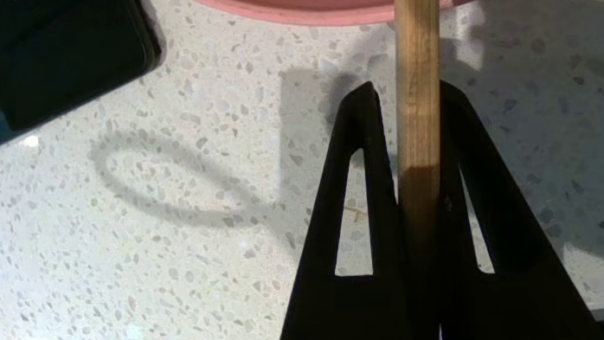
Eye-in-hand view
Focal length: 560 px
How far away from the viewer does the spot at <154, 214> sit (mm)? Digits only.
201
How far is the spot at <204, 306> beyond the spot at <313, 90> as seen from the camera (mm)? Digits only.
54
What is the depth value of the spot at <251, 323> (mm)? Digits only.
194
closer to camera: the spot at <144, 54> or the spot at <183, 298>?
spot at <144, 54>
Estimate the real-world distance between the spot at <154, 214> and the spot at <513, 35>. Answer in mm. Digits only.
136
